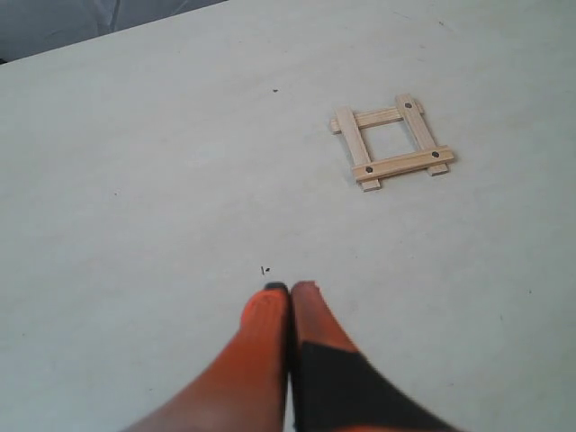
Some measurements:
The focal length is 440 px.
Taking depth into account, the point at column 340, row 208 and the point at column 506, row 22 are 39 cm apart.
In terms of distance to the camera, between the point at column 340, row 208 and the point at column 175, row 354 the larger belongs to the point at column 340, row 208.
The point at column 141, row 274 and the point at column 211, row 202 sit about 10 cm from each other.
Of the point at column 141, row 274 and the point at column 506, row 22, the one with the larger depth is the point at column 506, row 22.
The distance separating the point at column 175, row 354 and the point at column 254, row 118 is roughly 27 cm.
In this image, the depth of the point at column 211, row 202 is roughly 45 cm.
